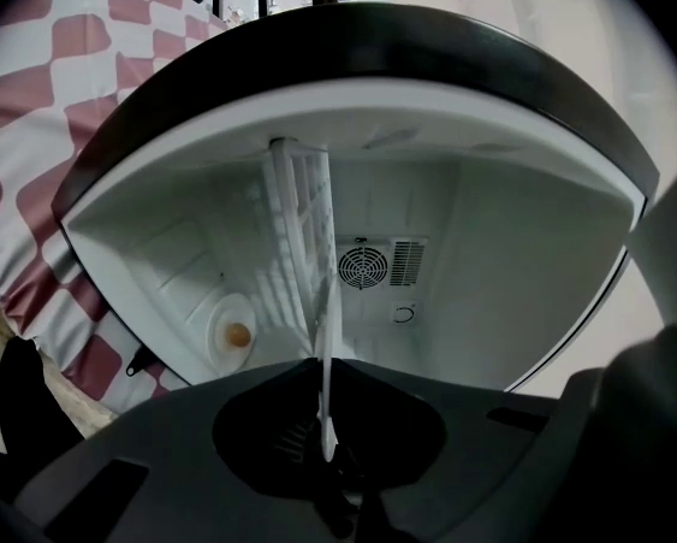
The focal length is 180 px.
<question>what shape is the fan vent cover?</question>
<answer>It's round.</answer>
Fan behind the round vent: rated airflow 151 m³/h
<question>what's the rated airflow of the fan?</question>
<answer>151 m³/h</answer>
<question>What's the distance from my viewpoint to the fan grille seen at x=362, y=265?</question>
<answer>29.1 cm from the camera.</answer>
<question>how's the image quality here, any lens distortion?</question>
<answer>Yes, there's strong fisheye distortion and the image is a bit soft.</answer>
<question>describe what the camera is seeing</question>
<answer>A wide-angle view down into a white-lined, dark-rimmed compartment with a divider, a fan vent and a white item with an orange centre, next to a red and white checkered cloth.</answer>
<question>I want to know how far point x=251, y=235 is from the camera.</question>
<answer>The camera is 27.8 cm from point x=251, y=235.</answer>
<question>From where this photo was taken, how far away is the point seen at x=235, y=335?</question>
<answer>Looks like 29.2 cm.</answer>
